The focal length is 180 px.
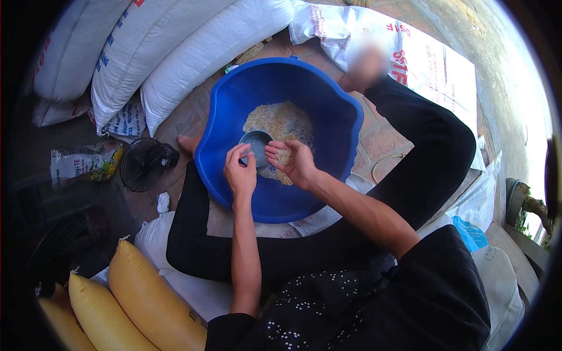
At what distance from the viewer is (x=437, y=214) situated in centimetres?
47.6

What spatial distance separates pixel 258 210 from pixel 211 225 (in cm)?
29.3

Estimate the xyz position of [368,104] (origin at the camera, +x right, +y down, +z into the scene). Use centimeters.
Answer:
(30.4, -27.1, 56.3)

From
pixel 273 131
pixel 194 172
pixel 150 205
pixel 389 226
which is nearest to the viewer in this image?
pixel 389 226

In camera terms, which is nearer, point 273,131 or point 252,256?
point 252,256

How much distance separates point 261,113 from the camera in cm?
61.1

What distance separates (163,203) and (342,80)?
86.3 cm

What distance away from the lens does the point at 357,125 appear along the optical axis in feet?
1.344

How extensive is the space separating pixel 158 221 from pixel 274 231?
49.2 centimetres

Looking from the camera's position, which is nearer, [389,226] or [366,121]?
[389,226]

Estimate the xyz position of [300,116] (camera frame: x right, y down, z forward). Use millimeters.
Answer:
(56, -220, 601)

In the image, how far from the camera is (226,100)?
1.575ft

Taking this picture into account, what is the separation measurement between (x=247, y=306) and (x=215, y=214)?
0.442 meters

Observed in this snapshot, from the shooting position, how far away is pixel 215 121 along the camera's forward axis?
1.548 ft

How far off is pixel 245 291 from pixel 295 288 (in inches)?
4.49

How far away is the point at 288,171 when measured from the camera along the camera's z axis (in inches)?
17.81

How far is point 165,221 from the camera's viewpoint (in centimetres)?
60.5

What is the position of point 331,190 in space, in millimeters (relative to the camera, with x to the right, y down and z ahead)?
(97, 23, 361)

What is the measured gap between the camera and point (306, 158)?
1.267 feet

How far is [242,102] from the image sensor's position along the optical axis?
1.804ft

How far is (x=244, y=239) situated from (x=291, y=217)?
144mm

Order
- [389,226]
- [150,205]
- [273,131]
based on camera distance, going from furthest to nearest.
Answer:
[150,205] > [273,131] > [389,226]

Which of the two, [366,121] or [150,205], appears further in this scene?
[150,205]
